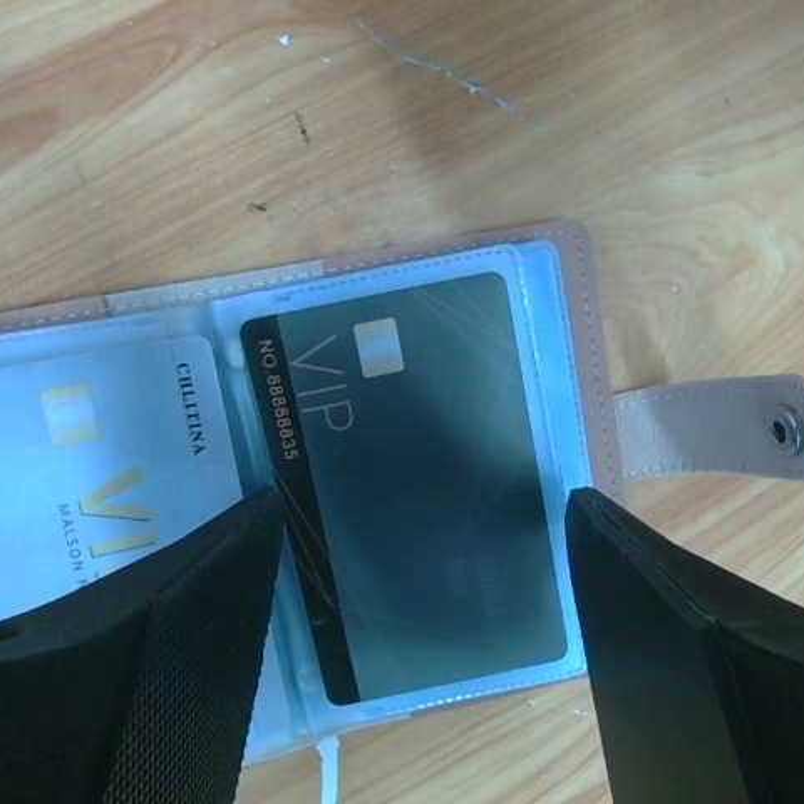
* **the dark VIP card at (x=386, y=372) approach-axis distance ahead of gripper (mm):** 18
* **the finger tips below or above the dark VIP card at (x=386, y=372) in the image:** below
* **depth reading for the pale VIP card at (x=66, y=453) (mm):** 137
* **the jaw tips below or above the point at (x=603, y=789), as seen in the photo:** above
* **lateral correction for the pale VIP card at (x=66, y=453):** left
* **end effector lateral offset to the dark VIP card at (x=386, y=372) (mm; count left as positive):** 8
